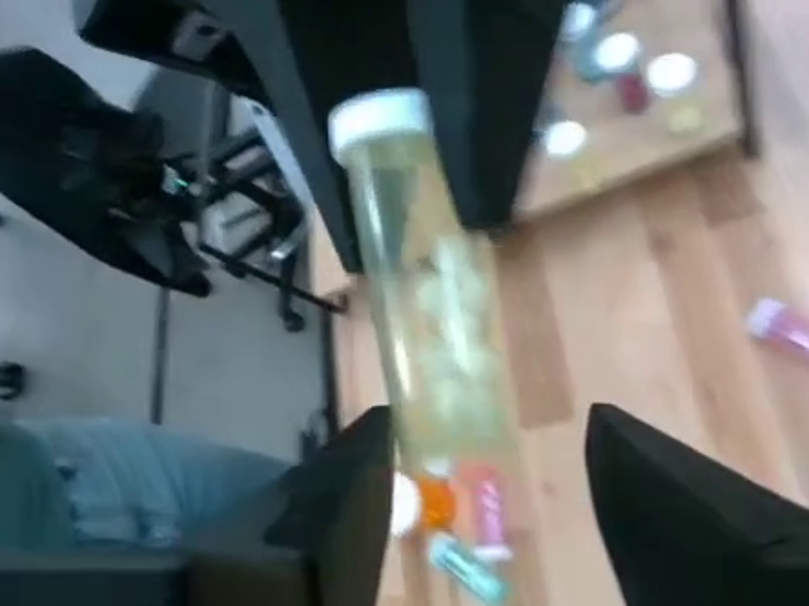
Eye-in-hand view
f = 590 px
Is the strip of image to the left of the white cap at pixel (671, 75) narrower than the strip to its right? Answer: No.
Using screen coordinates where y increases downward, is the dy needed to move a cursor from the white cap at pixel (671, 75) to the pink bottle at pixel (777, 324) negative or positive? Answer: Positive.
